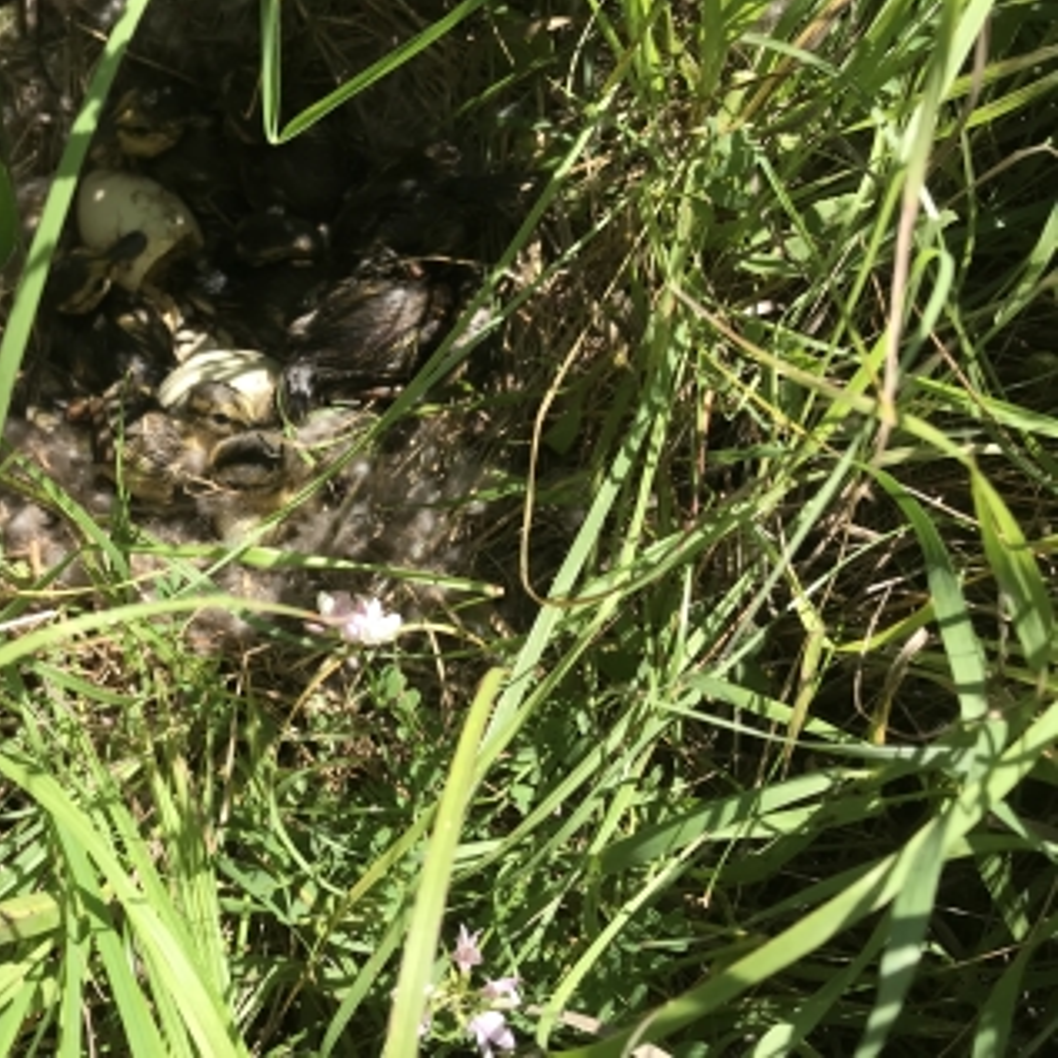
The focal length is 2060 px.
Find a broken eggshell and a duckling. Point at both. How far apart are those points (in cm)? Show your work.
Broken eggshell: pixel (135, 215), depth: about 82.8 cm
Duckling: pixel (365, 335), depth: about 82.1 cm
Offset in the image plane: about 10.4 cm
Depth offset = 82.8 - 82.1 = 0.7 cm
Straight-line distance = sqrt(offset in the image plane^2 + depth offset^2) = sqrt(10.4^2 + 0.7^2) = 10.4 cm
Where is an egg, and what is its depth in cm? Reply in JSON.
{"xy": [231, 375], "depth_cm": 81.9}
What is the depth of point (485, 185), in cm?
80.2
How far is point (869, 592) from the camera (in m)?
0.733
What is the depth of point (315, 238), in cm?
84.8
